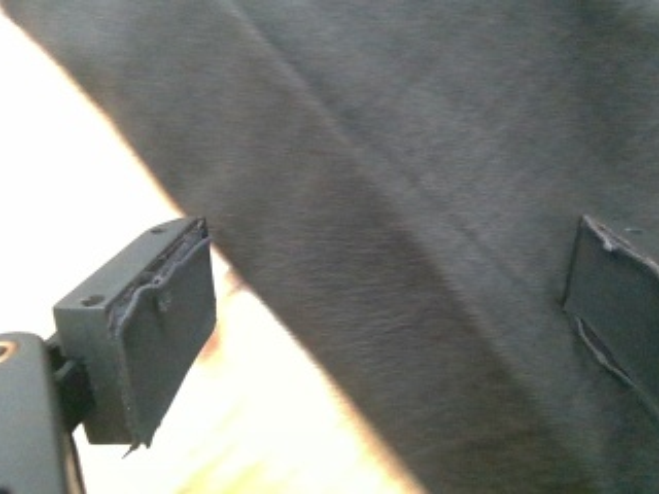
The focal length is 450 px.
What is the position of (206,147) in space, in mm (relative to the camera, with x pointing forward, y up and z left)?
(129, 28, 34)

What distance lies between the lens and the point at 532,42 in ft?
0.447

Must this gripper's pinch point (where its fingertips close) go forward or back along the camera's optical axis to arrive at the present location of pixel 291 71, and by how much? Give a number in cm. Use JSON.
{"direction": "forward", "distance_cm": 2.4}

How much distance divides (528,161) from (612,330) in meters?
0.059

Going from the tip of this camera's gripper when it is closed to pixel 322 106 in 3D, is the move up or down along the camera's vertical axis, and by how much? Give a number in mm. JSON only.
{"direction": "up", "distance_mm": 43}

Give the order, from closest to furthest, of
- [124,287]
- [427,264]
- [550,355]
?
[124,287]
[550,355]
[427,264]

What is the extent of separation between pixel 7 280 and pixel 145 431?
0.220ft

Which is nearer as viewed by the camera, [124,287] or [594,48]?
[124,287]

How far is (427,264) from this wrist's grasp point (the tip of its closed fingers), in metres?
0.010

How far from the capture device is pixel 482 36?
13.7 centimetres

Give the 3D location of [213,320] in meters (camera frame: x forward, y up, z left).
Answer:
(0.100, -0.016, 0.025)

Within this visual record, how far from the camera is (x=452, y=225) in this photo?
4.74 inches

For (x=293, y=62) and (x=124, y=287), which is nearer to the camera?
(x=124, y=287)

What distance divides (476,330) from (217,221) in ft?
0.233

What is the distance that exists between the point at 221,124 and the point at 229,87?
0.013 meters

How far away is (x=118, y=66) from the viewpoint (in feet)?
0.451

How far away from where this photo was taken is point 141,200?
122 millimetres

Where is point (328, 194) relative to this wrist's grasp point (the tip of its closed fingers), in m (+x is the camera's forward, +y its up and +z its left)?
(0.013, 0.016, 0.018)

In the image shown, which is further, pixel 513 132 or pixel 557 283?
pixel 513 132

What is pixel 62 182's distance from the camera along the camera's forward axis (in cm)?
12.4

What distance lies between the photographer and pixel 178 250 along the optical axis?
8.9cm

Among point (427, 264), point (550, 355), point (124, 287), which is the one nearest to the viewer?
point (124, 287)

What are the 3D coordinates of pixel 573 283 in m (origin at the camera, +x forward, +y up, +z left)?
(0.098, -0.008, -0.056)

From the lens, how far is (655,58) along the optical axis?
0.130 meters

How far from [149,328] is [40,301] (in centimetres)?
5.1

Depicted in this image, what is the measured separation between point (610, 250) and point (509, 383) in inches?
1.38

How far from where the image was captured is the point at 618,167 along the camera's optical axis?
0.377 feet
